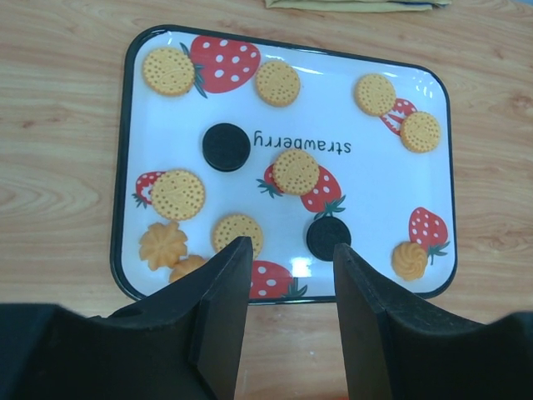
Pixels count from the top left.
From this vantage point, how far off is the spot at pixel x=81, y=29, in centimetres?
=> 35.3 cm
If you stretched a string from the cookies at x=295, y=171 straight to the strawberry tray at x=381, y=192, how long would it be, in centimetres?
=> 10.3 cm
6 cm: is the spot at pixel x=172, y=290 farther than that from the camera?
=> Yep
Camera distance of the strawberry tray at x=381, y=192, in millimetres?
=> 391 mm
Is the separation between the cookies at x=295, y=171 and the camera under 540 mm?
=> Yep
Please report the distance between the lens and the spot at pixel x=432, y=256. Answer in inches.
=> 15.5 in
